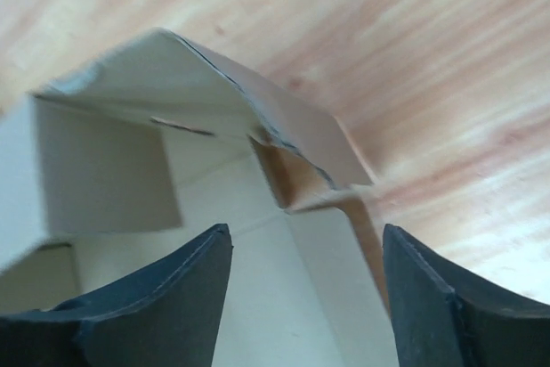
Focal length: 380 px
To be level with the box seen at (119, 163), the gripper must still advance 1.7 in.
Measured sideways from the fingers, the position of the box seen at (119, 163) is 3.2 in to the left.
